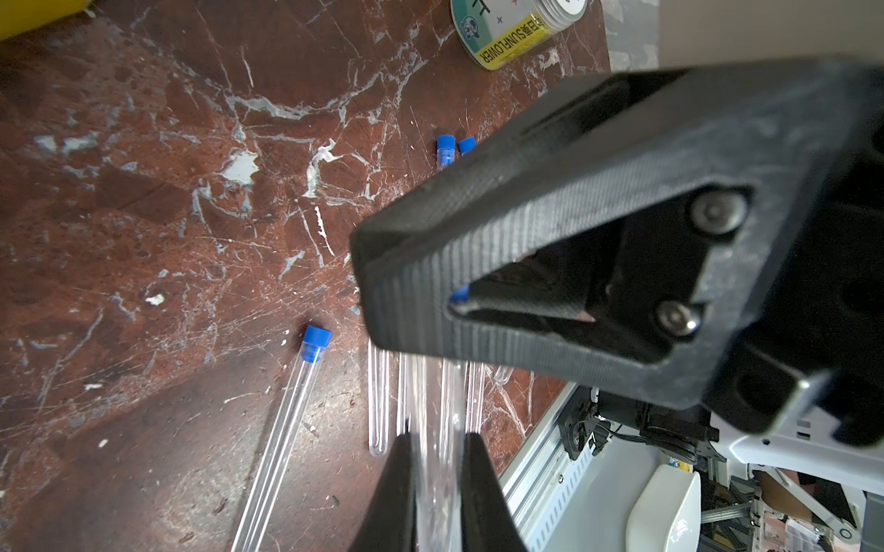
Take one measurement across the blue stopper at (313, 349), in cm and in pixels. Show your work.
Physical span ≈ 2.1 cm
Edge pixels: (310, 362), (320, 328)
Span in the image = √((320 − 310)² + (362 − 328)²) = 35 px
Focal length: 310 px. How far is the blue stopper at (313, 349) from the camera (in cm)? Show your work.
Depth = focal length × physical span / span in the image = 310 × 2.1 / 35 = 18.6 cm
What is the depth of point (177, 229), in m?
0.16
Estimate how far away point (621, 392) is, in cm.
6.9
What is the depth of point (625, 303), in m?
0.07
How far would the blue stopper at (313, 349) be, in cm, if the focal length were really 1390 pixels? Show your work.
Depth = focal length × physical span / span in the image = 1390 × 2.1 / 35 = 83.4 cm
